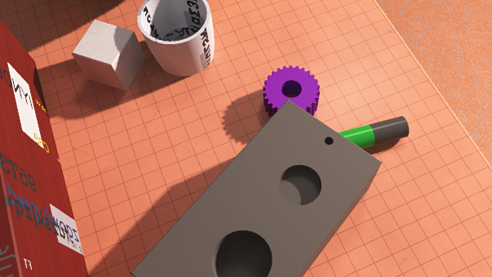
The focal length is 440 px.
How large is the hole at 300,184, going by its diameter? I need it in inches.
0.9

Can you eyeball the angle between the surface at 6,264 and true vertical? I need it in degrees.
90

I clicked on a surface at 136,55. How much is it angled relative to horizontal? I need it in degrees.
90

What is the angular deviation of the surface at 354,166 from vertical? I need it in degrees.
90

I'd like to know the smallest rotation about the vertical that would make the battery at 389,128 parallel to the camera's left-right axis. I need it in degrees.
14

